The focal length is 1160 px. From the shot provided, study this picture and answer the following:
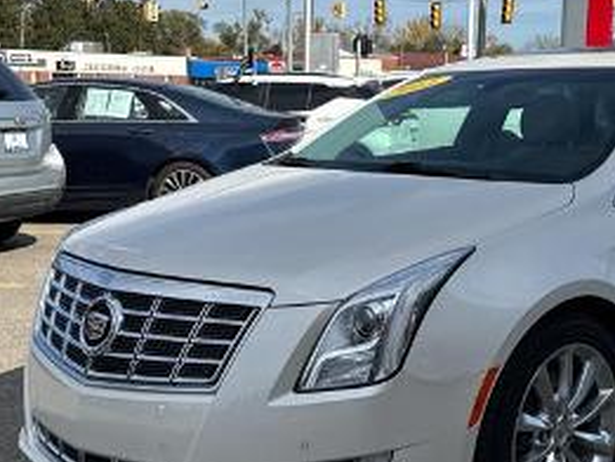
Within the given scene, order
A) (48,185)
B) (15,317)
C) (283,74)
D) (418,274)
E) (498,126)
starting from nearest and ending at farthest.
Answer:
1. (418,274)
2. (498,126)
3. (15,317)
4. (48,185)
5. (283,74)

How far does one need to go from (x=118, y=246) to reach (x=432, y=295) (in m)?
1.02

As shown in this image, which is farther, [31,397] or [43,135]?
[43,135]

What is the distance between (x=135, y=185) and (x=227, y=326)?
8208mm

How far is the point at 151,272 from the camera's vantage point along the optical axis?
329cm

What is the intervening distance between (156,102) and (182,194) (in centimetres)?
725

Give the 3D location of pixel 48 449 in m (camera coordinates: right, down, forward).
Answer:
(-0.80, 0.67, 3.61)

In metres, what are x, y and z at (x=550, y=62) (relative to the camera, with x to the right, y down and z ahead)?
(1.01, -0.70, 4.78)

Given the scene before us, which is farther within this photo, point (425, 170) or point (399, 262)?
point (425, 170)

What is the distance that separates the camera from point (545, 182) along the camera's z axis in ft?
12.2

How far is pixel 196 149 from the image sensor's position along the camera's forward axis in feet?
36.3

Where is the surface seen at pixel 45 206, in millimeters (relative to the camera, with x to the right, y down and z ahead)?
(-2029, -188, 9193)

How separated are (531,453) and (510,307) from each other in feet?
1.66

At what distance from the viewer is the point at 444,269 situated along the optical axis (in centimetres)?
314

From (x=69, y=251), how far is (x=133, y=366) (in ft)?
2.17

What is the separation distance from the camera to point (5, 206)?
345 inches

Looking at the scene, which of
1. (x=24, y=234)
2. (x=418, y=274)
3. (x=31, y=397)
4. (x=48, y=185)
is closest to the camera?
(x=418, y=274)

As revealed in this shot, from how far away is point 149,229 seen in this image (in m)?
3.65

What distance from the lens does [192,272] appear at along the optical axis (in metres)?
3.23

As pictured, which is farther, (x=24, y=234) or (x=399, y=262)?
(x=24, y=234)

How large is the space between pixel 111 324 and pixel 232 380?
0.45 meters

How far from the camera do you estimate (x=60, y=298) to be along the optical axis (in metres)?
3.64

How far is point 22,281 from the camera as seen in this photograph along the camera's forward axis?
822cm
